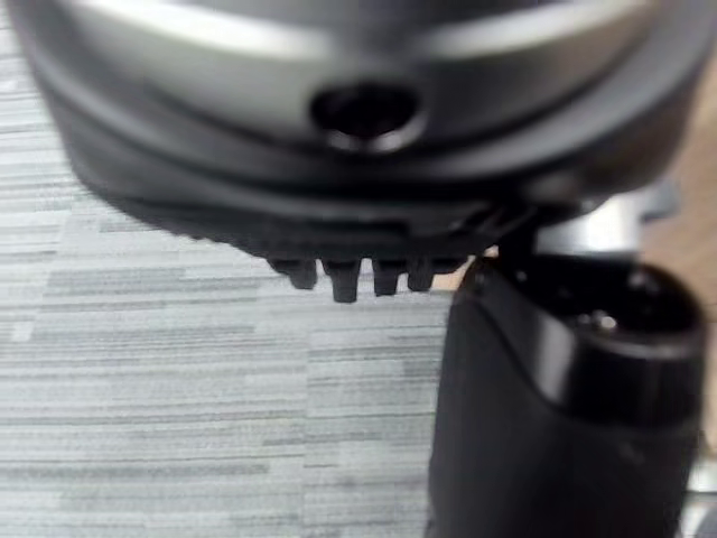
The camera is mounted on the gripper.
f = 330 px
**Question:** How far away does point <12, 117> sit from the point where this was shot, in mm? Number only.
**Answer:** 694

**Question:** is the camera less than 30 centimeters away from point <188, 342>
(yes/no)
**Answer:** No.

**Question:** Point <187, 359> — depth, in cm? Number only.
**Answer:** 52.5

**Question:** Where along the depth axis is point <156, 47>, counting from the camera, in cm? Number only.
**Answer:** 6.5

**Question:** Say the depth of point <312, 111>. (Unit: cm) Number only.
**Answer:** 6.8

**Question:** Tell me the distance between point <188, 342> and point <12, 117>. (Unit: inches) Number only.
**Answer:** 27.3

